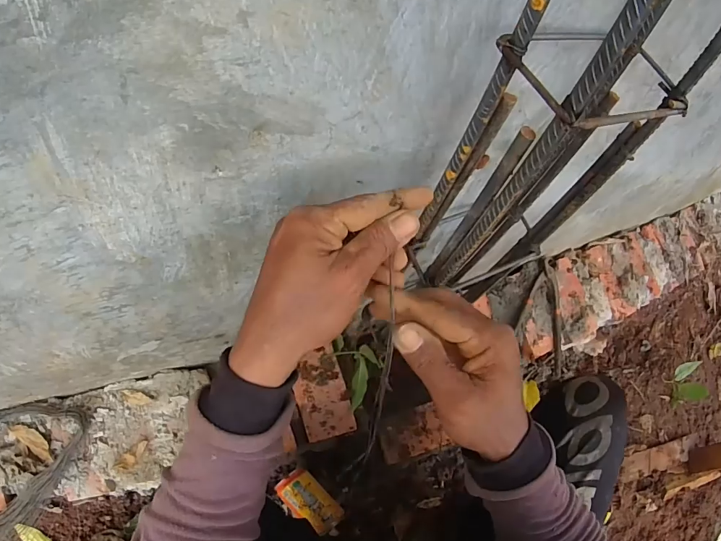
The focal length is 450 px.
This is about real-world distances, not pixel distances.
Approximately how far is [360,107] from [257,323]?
14.5cm

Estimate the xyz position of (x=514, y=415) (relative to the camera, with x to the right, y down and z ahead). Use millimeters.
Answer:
(103, 92, 269)

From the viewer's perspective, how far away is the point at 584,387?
44.3 cm

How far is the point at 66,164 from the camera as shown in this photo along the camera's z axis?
0.200 metres

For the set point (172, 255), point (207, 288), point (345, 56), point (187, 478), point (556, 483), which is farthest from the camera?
point (207, 288)

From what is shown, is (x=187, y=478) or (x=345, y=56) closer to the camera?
(x=345, y=56)

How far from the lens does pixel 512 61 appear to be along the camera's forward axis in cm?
20.5

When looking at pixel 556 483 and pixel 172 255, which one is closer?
pixel 556 483

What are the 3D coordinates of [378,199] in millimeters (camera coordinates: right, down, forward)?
(12, -43, 269)

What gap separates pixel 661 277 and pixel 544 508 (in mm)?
841

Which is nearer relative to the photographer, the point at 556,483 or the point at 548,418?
the point at 556,483

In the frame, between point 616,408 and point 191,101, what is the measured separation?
0.485m

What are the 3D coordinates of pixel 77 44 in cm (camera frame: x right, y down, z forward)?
(-11.5, -9.9, 14.3)

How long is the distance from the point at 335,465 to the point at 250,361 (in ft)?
1.907

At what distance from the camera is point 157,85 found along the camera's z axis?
186mm

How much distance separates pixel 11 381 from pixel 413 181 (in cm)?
54.0

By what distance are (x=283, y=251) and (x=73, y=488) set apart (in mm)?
597

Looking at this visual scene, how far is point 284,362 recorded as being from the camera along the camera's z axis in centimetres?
24.3

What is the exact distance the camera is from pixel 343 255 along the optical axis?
0.840 feet

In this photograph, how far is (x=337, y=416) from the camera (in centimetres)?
66.4

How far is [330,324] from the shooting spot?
0.812 feet

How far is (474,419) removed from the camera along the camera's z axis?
261 mm

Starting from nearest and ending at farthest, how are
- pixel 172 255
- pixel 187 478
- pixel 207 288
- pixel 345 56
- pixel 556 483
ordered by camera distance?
pixel 345 56, pixel 187 478, pixel 556 483, pixel 172 255, pixel 207 288
